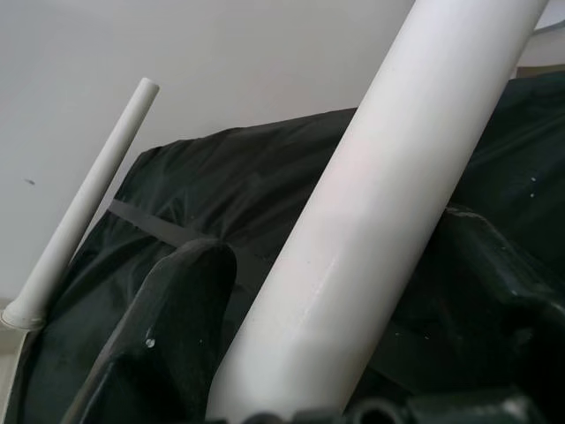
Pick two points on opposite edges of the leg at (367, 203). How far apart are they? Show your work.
Physical size ≈ 3.0 cm
Opposite edges: (319, 179), (430, 236)
Size in pixels = √((430 - 319)² + (236 - 179)²) = 125 px
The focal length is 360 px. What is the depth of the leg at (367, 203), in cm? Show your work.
Distance = focal length · physical size / size in pixels = 360 · 3.0 / 125 = 8.6 cm
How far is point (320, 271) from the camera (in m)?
0.078
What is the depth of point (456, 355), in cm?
8.3
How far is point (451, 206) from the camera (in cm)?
8.9
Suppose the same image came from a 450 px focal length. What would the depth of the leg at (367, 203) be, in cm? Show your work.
Distance = focal length · physical size / size in pixels = 450 · 3.0 / 125 = 10.8 cm
